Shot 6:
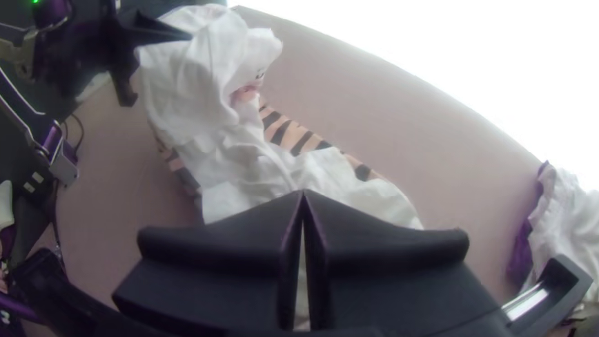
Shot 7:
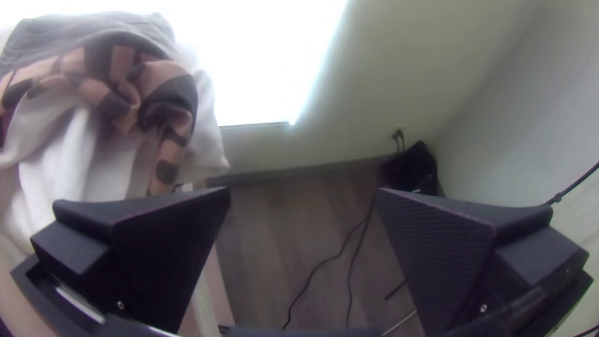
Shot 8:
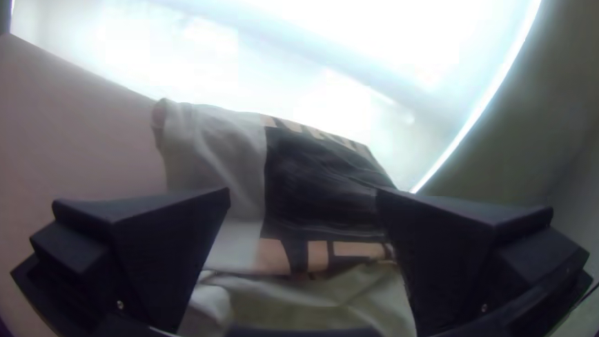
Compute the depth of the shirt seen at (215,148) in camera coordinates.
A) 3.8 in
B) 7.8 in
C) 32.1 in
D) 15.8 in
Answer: B)
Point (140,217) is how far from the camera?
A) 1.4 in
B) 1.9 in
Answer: B)
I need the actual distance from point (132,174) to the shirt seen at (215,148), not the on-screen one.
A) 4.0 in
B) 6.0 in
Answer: B)
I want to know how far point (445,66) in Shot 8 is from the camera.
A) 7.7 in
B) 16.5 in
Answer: B)
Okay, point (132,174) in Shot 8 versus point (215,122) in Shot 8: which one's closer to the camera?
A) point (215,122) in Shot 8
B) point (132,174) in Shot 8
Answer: A)
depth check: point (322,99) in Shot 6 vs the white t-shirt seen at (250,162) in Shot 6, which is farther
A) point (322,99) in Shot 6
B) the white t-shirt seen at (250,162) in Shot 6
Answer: A)
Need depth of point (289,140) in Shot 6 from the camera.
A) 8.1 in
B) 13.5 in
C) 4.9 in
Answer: B)
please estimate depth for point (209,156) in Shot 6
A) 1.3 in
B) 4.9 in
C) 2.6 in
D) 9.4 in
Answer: D)
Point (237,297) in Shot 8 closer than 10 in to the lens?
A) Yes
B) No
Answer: A)
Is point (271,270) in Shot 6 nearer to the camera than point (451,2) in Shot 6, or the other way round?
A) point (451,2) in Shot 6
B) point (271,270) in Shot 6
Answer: B)
